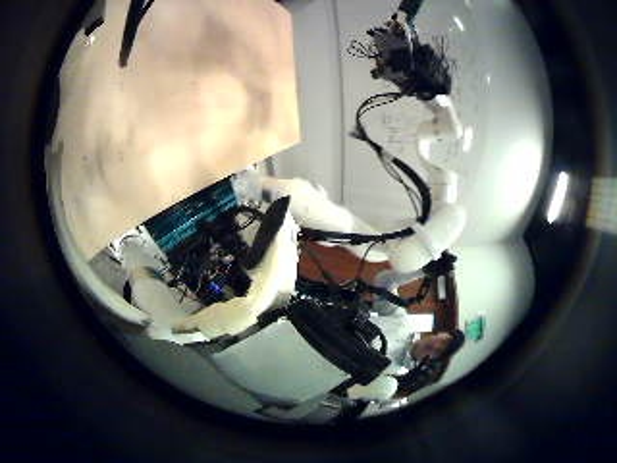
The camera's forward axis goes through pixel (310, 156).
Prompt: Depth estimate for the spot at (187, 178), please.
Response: approximately 299 mm

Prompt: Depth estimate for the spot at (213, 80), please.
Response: approximately 334 mm

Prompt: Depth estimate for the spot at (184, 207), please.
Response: approximately 321 mm

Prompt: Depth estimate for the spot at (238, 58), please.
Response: approximately 394 mm

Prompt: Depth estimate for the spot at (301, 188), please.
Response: approximately 404 mm

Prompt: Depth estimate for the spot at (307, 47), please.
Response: approximately 1049 mm

